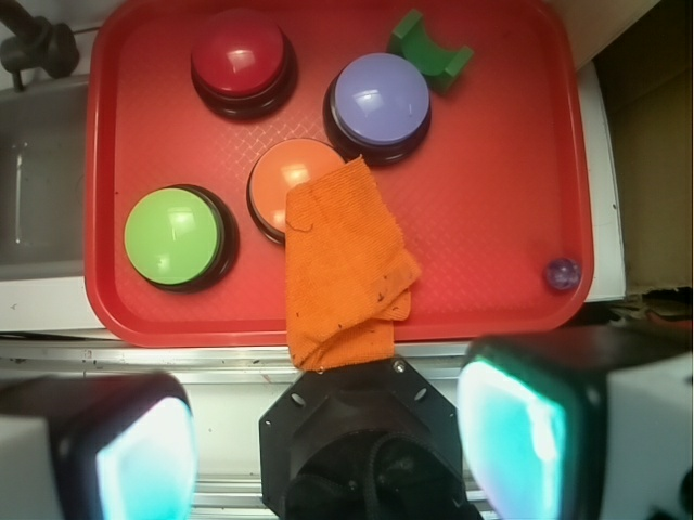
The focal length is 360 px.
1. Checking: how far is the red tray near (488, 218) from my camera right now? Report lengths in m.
Looks like 0.293 m.
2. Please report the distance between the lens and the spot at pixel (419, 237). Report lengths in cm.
Close to 29.1 cm.
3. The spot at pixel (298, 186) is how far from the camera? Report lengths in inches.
That's 9.4 in.
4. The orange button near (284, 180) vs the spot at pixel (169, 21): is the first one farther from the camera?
nope
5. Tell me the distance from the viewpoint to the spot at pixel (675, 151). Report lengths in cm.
Its depth is about 24.7 cm.
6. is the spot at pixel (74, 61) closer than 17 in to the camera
yep
